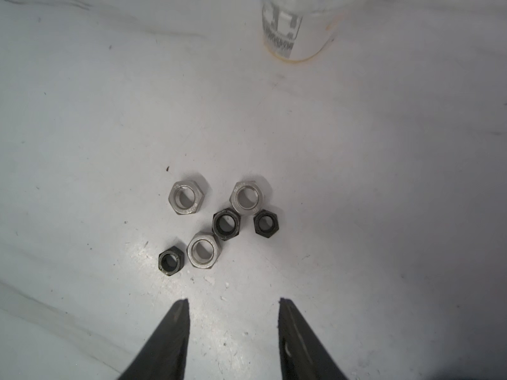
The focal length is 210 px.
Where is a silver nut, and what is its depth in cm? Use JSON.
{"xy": [183, 209], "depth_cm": 16.2}
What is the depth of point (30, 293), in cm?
17.4
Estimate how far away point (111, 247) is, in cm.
17.0
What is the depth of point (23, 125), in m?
0.18
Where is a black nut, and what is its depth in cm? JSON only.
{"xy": [263, 230], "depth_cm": 15.7}
